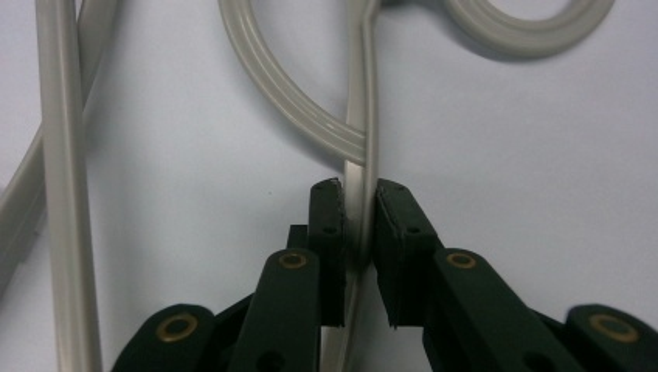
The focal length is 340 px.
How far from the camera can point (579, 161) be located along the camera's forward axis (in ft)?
0.357

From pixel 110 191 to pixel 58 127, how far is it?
3.4 cm

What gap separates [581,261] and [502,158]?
4.0 cm

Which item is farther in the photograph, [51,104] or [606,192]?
[606,192]

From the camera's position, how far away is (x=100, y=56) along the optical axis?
0.379 feet

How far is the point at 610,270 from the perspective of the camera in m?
0.104

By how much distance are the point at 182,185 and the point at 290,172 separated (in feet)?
0.119

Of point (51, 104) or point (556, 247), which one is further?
point (556, 247)

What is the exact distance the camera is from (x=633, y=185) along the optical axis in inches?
4.22

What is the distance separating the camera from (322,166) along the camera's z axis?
4.02 inches

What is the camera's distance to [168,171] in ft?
0.369

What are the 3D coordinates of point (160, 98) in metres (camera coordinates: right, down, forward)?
(-0.058, -0.030, 0.116)

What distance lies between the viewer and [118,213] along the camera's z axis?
0.364 ft

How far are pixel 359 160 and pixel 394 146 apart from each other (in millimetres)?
29

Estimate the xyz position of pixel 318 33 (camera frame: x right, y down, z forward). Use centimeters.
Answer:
(-0.3, -5.3, 11.7)

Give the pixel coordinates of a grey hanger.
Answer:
(357, 140)

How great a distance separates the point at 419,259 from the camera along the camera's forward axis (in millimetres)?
72
